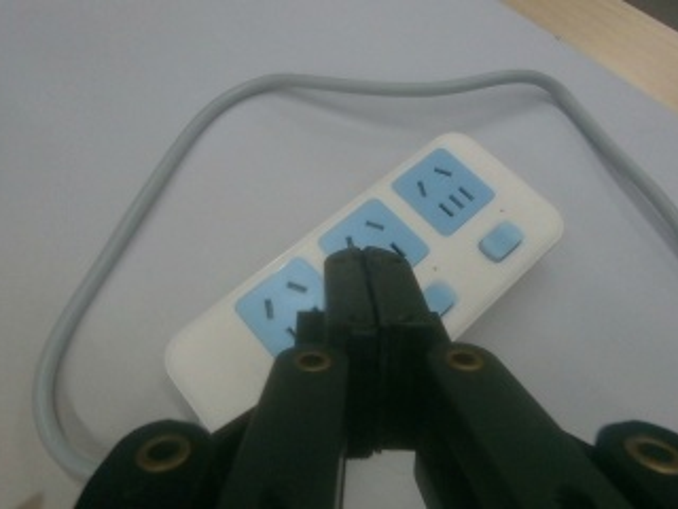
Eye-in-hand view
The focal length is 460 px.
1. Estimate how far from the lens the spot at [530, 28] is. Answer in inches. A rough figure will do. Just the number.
12
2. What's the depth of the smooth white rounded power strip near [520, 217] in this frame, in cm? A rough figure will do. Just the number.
20
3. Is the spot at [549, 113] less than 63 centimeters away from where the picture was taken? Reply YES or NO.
YES.
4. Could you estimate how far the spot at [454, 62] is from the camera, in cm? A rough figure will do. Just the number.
28
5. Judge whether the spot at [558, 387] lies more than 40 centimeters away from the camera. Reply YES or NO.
NO.
